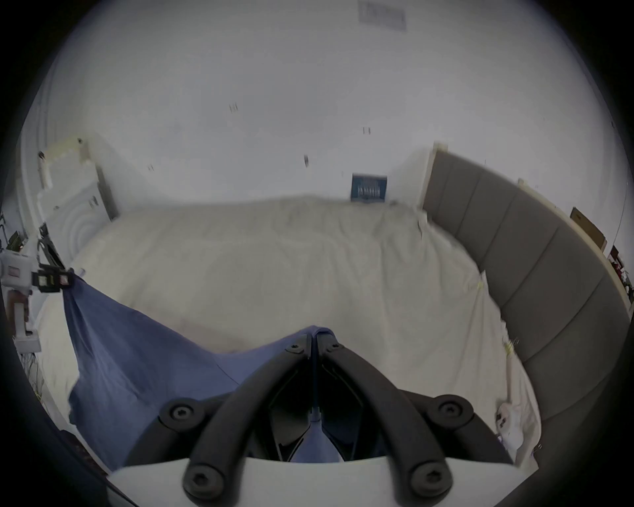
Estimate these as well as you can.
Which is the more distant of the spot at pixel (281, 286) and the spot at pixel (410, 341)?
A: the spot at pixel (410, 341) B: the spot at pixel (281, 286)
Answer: B: the spot at pixel (281, 286)
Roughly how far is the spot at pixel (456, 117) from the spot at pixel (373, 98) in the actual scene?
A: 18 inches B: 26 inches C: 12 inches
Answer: A: 18 inches
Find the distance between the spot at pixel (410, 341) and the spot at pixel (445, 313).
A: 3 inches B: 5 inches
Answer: B: 5 inches
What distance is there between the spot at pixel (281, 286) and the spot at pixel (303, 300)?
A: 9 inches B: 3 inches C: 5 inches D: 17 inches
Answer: B: 3 inches
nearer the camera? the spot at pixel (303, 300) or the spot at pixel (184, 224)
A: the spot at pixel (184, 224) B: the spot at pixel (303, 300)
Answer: B: the spot at pixel (303, 300)
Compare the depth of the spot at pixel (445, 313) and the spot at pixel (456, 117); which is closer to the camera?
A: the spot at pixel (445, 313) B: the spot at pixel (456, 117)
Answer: A: the spot at pixel (445, 313)
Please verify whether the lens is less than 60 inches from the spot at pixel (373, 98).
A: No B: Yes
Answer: B: Yes
